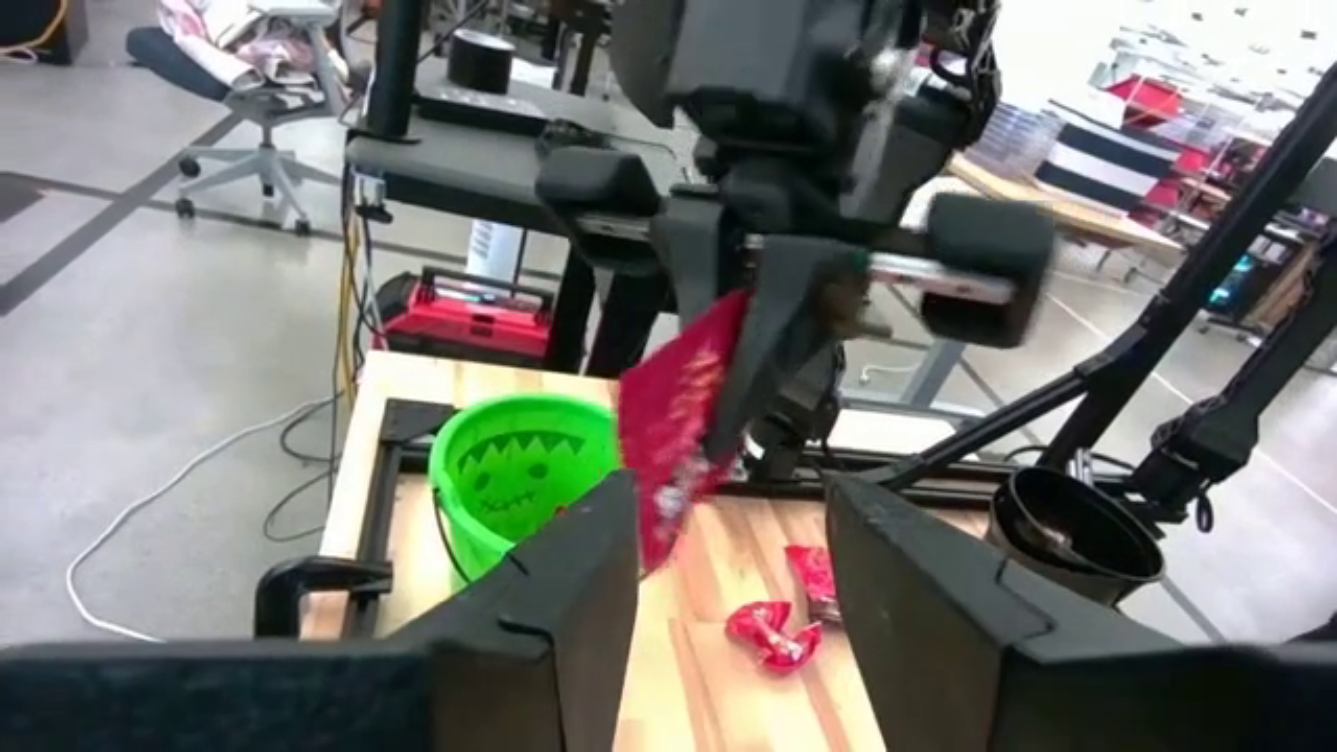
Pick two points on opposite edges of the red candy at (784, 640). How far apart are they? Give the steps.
True span ≈ 6.1 cm
Endpoints: (746, 605), (806, 661)
Span in the image = √((806 - 746)² + (661 - 605)²) = 82 px
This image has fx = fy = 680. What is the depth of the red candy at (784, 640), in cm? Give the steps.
Distance from the camera = focal length × true span / span in the image = 680 × 6.1 / 82 = 50.6 cm
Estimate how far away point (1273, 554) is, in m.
2.656
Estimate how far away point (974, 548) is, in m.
0.078
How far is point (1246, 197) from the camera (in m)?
0.625
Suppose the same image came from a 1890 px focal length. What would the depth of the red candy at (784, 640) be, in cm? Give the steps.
Distance from the camera = focal length × true span / span in the image = 1890 × 6.1 / 82 = 140.6 cm
